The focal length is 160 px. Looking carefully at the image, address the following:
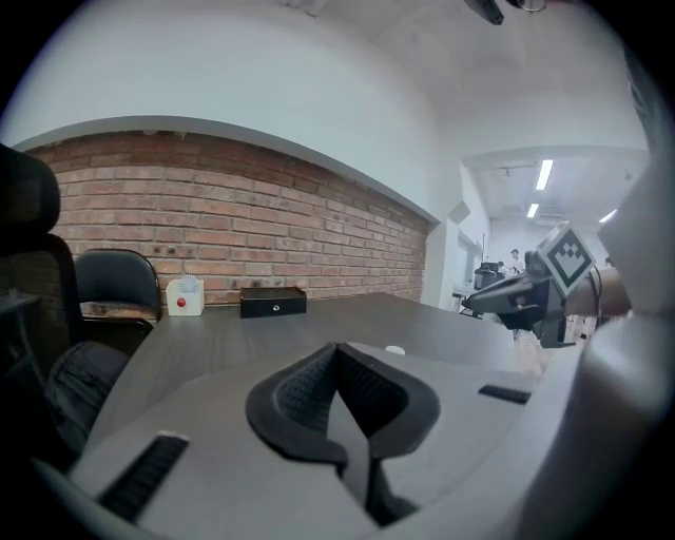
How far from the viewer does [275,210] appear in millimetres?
658

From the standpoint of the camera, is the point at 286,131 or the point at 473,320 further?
the point at 473,320

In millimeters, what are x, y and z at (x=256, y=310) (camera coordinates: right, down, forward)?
(-279, 152, 516)

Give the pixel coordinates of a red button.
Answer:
(181, 302)

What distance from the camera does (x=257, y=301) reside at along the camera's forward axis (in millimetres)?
517

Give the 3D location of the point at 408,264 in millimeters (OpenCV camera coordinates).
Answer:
(637, -30, 1325)

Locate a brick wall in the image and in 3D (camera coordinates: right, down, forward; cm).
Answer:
(265, 216), at (-30.6, -22.0, 63.6)

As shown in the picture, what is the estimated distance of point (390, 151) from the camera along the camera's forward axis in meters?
0.85

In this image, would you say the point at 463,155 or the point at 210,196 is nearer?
the point at 210,196

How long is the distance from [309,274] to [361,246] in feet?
1.25

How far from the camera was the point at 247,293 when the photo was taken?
548 millimetres

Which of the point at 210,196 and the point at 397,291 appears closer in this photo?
the point at 210,196

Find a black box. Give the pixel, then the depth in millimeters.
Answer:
(272, 303), 545 millimeters

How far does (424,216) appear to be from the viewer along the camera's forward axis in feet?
4.32

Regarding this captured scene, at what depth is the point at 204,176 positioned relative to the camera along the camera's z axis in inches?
18.33

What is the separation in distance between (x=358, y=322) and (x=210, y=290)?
59.8 centimetres

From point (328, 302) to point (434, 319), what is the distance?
0.51m

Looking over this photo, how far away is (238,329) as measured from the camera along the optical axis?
418 mm

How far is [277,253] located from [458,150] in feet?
6.59

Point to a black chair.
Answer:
[117, 284]

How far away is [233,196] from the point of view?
549 mm
